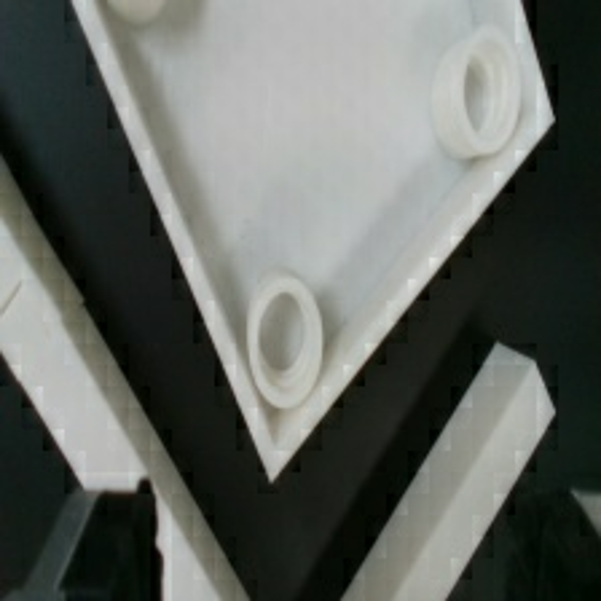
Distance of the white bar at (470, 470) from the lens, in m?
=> 0.207 meters.
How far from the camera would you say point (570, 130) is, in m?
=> 0.237 meters.
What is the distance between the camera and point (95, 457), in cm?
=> 17.0 centimeters.
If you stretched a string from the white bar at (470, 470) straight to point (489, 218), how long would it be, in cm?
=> 7.8 centimeters.
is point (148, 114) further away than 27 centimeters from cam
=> No.
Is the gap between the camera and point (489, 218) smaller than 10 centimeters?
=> No.
